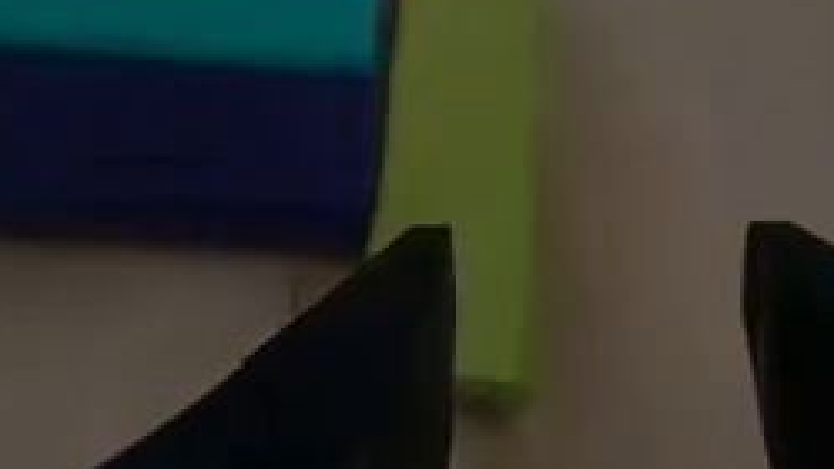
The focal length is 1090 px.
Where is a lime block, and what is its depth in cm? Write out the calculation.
Pixel: (467, 159)
Endpoints: (378, 175), (539, 179)
Span in pixels = sqrt((539 - 378)**2 + (179 - 175)**2) = 161 px
True span ~ 2.4 cm
Depth = focal length * true span / span in pixels = 1090 * 2.4 / 161 = 16.2 cm
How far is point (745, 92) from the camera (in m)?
0.19
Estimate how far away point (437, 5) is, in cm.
17.7
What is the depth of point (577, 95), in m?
0.19
